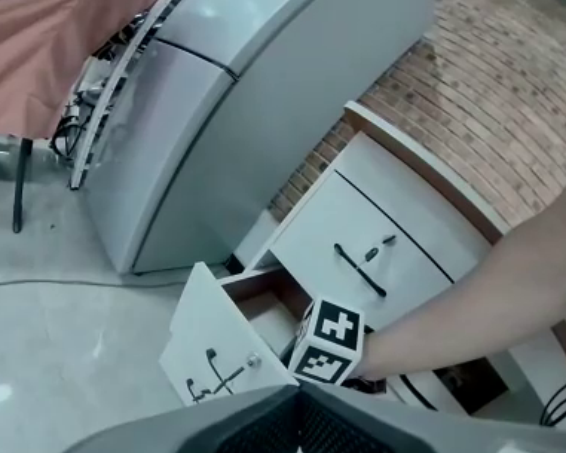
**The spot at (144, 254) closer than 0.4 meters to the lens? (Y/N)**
N.

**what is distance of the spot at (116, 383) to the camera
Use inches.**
Approximately 15.8 inches.

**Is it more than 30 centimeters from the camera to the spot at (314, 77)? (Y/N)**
Y.

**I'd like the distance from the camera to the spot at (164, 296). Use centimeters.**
I'd estimate 72.5 centimeters.

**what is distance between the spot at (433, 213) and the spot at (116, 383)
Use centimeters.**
~76.4 centimeters

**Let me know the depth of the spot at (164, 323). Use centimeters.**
It's about 64.1 centimeters away.

